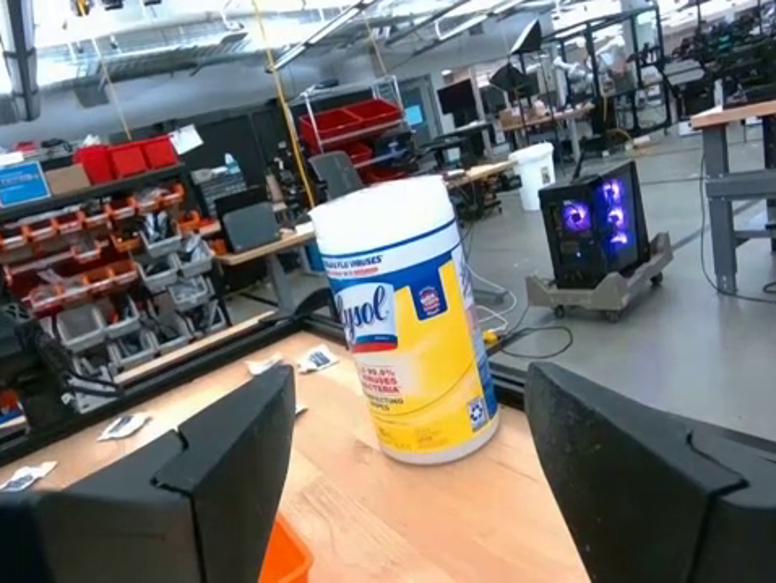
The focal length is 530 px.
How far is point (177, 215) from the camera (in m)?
2.471
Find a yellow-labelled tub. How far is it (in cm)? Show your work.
Position in the image: (403, 317)
Endpoints: (348, 342), (474, 305)
Size in the image = √((474 − 348)² + (342 − 305)²) = 131 px
Actual size ≈ 10.0 cm
Distance from the camera = focal length × actual size ÷ size in the image = 530 × 10.0 ÷ 131 = 40.5 cm
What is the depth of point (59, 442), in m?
0.677
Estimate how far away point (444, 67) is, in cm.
528.1
